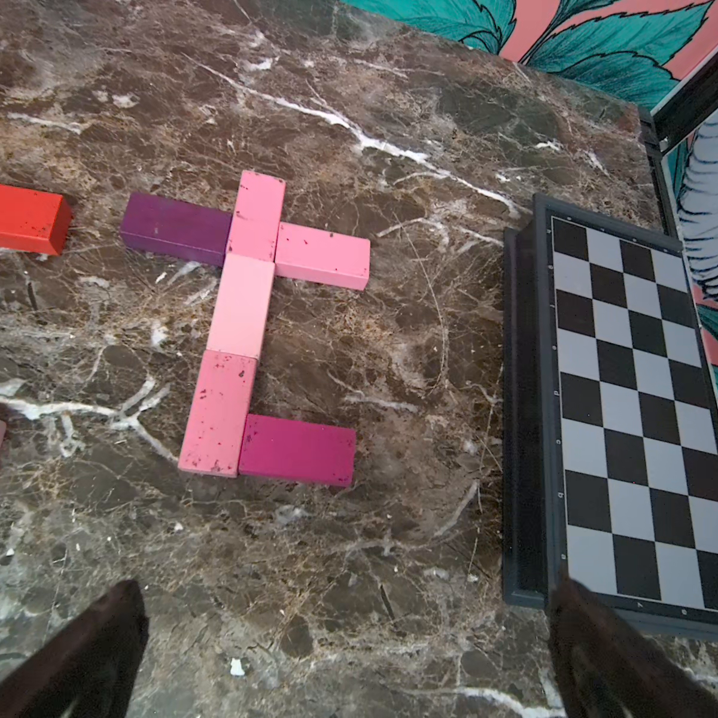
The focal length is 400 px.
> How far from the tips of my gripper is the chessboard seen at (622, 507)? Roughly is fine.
About 20 cm
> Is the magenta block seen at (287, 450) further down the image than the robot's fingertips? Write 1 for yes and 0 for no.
0
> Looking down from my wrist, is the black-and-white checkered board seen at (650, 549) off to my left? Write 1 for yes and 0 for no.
0
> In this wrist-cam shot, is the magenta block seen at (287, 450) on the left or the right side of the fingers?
Left
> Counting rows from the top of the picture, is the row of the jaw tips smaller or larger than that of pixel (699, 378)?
Larger
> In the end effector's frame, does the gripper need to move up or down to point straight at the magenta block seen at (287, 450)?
Down
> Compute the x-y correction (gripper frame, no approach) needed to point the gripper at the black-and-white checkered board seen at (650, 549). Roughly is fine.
17 cm right / 9 cm down
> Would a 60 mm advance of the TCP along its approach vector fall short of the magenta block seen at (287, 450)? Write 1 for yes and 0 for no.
1
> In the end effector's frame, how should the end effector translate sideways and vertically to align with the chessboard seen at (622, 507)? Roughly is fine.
15 cm right / 8 cm down
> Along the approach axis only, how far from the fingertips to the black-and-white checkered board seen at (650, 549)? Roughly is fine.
About 10 cm
